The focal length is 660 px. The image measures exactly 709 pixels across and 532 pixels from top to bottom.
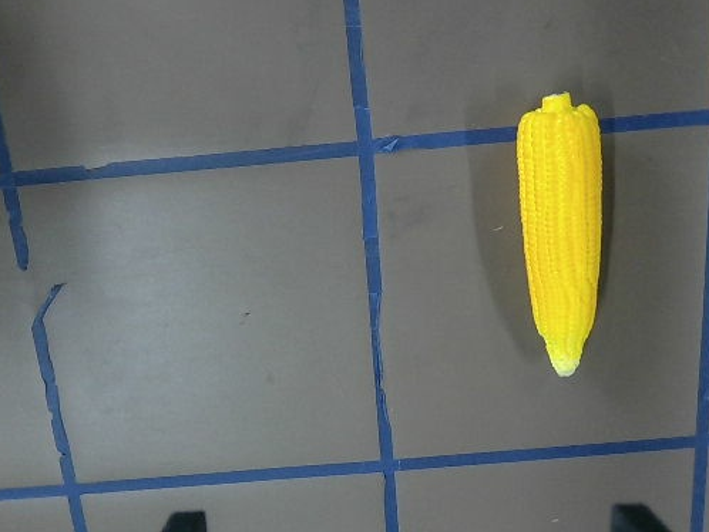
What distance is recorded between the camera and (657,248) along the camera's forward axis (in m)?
0.462

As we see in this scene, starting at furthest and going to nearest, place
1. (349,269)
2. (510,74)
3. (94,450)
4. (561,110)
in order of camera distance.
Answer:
(94,450) → (349,269) → (510,74) → (561,110)

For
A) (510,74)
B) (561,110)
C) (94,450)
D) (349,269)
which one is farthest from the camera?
(94,450)

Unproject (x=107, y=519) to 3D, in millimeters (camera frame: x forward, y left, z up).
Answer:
(513, 194, -200)

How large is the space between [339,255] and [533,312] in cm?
13.9

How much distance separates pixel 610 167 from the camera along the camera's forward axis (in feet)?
1.470

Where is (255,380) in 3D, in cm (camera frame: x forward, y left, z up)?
(48.5, 7.3, -8.4)

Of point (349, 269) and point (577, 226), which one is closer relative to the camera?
point (577, 226)

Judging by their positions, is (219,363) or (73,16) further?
(219,363)

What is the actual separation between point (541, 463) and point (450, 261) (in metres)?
0.176

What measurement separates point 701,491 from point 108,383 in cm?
46.0

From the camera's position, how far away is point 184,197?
17.84 inches

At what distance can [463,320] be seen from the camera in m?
0.474

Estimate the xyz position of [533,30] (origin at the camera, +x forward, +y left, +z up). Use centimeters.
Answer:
(42.8, -11.5, 15.1)

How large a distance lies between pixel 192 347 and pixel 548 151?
0.914 ft

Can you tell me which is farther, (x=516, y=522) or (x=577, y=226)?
(x=516, y=522)

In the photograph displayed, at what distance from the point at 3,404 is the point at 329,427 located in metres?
0.244

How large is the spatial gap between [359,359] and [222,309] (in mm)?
105

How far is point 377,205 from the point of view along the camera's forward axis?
0.454 metres

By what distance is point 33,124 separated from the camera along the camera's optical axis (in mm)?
442

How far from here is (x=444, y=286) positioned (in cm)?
46.8

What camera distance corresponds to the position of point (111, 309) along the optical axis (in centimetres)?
47.2

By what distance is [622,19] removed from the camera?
1.398ft
